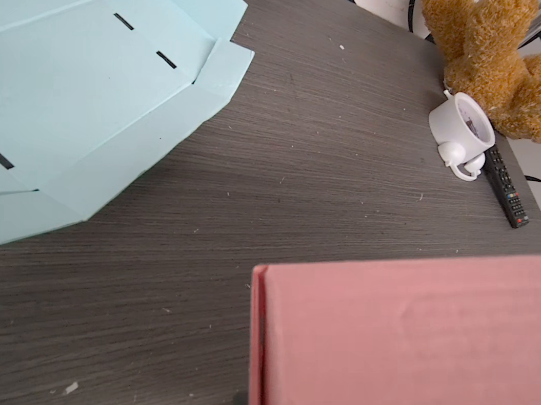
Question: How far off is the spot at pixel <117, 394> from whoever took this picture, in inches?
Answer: Somewhere near 7.1in.

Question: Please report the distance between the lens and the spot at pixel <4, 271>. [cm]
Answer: 17.7cm or so.

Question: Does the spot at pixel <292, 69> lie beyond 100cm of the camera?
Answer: No

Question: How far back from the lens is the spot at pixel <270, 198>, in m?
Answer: Roughly 0.297m from the viewpoint.

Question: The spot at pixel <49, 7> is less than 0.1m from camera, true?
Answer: No

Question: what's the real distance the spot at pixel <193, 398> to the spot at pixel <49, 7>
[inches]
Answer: Around 10.9in.

